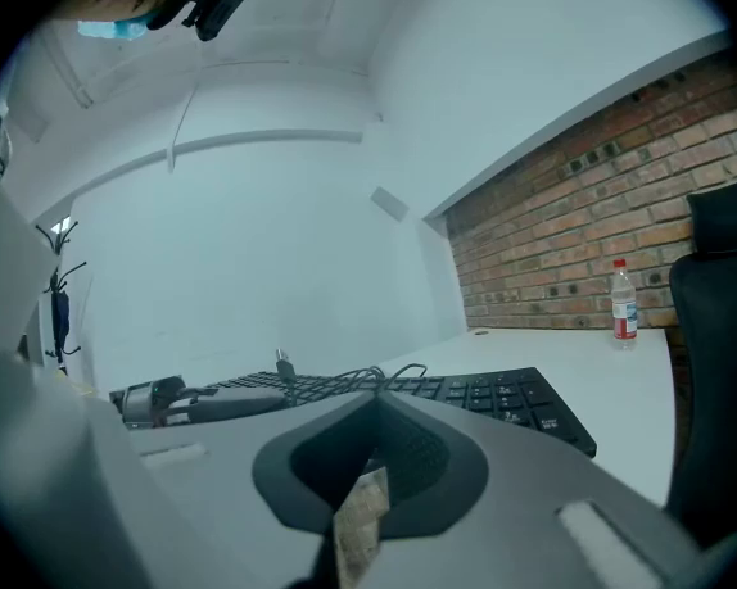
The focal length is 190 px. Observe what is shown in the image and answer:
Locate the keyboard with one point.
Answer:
[507, 394]

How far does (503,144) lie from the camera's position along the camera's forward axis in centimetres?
53.6

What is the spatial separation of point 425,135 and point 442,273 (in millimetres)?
817

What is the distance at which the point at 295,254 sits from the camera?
990mm

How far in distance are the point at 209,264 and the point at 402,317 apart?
107.8 cm

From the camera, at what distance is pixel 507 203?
2.344 feet

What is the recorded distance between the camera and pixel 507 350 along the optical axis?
0.54m

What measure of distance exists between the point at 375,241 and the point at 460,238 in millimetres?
493

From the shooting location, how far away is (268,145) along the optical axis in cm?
103.2

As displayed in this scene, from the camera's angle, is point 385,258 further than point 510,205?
Yes

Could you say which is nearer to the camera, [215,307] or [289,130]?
[215,307]

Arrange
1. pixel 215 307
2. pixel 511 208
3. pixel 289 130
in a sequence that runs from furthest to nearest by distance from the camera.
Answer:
pixel 289 130 → pixel 215 307 → pixel 511 208

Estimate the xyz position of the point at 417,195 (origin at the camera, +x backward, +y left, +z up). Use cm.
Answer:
(-107.6, -29.1, 59.6)

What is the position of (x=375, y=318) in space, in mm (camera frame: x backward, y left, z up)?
(-1033, -37, -131)

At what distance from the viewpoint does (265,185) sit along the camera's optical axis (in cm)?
99.5

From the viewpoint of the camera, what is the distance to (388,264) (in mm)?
1078

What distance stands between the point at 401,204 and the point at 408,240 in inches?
8.92

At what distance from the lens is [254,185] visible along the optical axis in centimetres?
98.1
